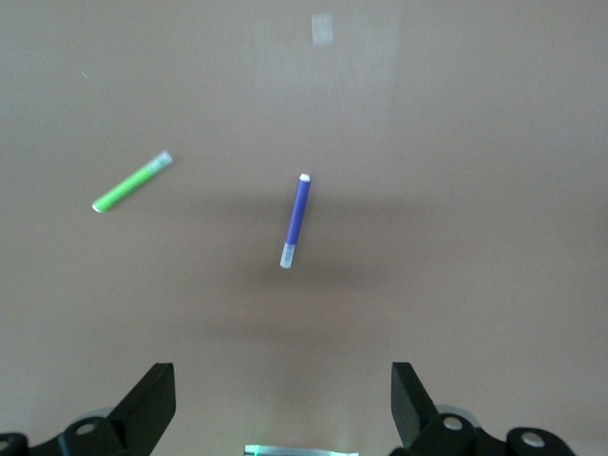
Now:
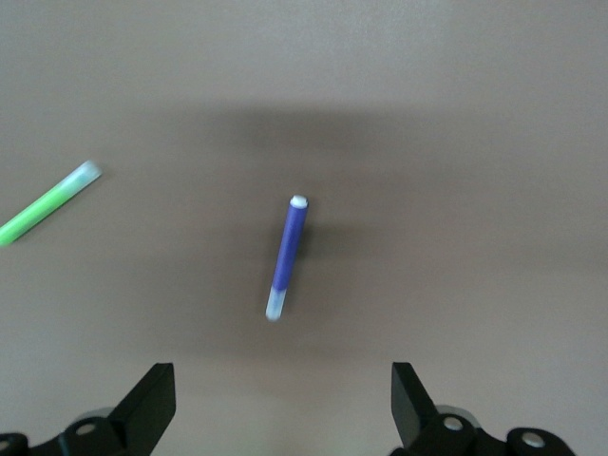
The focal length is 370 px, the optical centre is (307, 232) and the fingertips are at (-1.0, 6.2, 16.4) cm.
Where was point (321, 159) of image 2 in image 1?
[319, 150]
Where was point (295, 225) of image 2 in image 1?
[303, 194]
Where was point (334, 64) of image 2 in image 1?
[328, 88]
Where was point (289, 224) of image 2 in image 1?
[298, 192]
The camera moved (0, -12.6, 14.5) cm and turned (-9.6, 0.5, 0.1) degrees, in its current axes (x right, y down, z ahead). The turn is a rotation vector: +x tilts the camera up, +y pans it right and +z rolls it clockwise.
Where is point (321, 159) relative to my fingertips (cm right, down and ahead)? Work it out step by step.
In image 1: (319, 150)
Lens distortion: small
With the camera's turn undone = (319, 150) rotated by (9.6, -0.5, -0.1) degrees = (316, 82)
Disparity in y = 82 − 159 = -77 px
Pixels from centre = 82 − 232 = -150 px
Depth = (focal length × move down − pixels from centre × move ahead) ÷ disparity = (370 × (-12.6) − (-150) × 14.5) ÷ (-77) = (-4662 − (-2175)) ÷ (-77) = -2487 ÷ (-77) = 32.3 cm
Right of the camera = (x − centre x) × depth ÷ focal length = (321 − 307) × 32.3 ÷ 370 = 1.2 cm
Down from the camera = (y − centre y) × depth ÷ focal length = (159 − 232) × 32.3 ÷ 370 = -6.4 cm
From the fingertips = (right, down, depth) − fingertips = (1.2, -6.4, 32.3) − (-1.0, 6.2, 16.4) = (2.2, -12.6, 15.9) cm
Between the fingers? no
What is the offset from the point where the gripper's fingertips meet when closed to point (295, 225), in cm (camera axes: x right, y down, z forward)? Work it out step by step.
In image 1: (303, 194)
Lens distortion: small
With the camera's turn undone = (303, 194) rotated by (9.6, -0.5, -0.1) degrees = (299, 130)
Disparity in y = 130 − 225 = -95 px
Pixels from centre = 130 − 232 = -102 px
Depth = (focal length × move down − pixels from centre × move ahead) ÷ disparity = (370 × (-12.6) − (-102) × 14.5) ÷ (-95) = (-4662 − (-1479)) ÷ (-95) = -3183 ÷ (-95) = 33.5 cm
Right of the camera = (x − centre x) × depth ÷ focal length = (295 − 307) × 33.5 ÷ 370 = -1.1 cm
Down from the camera = (y − centre y) × depth ÷ focal length = (225 − 232) × 33.5 ÷ 370 = -0.6 cm
From the fingertips = (right, down, depth) − fingertips = (-1.1, -0.6, 33.5) − (-1.0, 6.2, 16.4) = (-0.1, -6.8, 17.1) cm
Between the fingers? no
